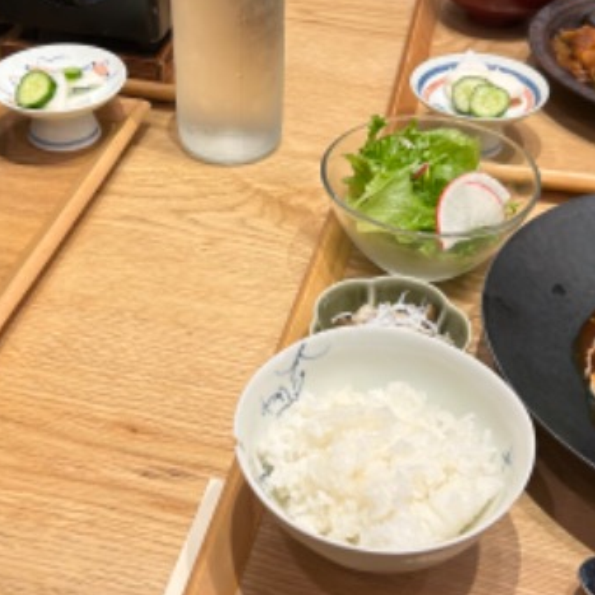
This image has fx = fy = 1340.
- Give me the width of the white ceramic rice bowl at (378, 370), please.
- Approximately 12.3 centimeters.
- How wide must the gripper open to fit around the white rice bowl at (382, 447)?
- 11.7 centimeters wide.
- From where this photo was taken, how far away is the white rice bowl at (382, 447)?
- It's 52.0 centimeters away.
